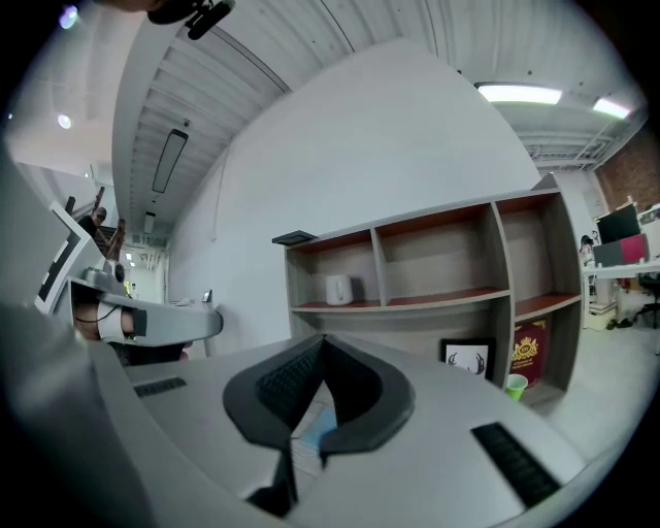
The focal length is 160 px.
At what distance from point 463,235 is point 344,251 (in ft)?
1.281

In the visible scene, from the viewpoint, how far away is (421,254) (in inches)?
16.99

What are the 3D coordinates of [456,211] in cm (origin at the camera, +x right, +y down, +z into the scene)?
(30.7, -12.1, 31.0)

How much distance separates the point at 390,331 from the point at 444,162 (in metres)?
0.600

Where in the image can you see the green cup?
(517, 387)

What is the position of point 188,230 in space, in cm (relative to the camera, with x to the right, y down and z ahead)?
(-209.0, -45.6, 180.6)

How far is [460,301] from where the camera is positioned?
11.05 inches

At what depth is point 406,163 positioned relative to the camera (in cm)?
47.4

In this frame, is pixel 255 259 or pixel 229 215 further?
pixel 229 215

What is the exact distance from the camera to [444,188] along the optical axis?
0.408 metres

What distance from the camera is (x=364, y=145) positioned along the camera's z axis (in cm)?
56.1

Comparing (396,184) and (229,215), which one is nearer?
(396,184)

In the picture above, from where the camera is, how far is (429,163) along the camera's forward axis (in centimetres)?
43.3

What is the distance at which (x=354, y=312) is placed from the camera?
525 millimetres

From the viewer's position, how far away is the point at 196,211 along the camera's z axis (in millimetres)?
1670

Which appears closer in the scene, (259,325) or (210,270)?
(259,325)

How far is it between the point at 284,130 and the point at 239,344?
1.484 m

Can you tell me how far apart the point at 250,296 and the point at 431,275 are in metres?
0.894
